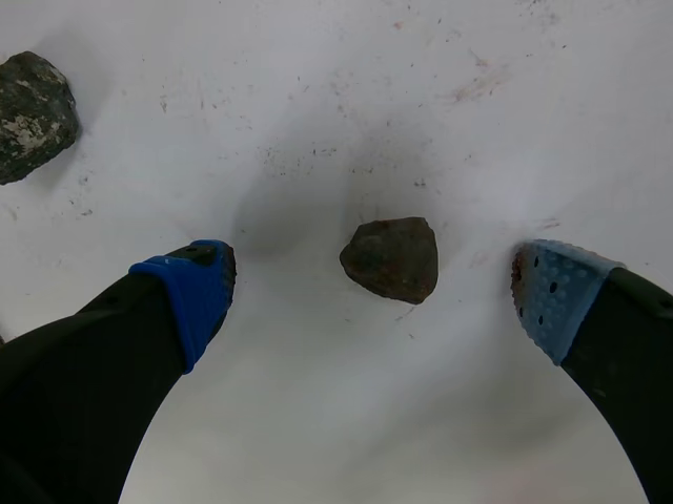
Find which of pixel 525,392 and the grey stone located at 32,117 lies farther from the camera. Reply in plain English. It may not be in the frame, in which case answer 'null'. Answer: Out of pixel 525,392 and the grey stone located at 32,117, the one further from the camera is pixel 525,392.
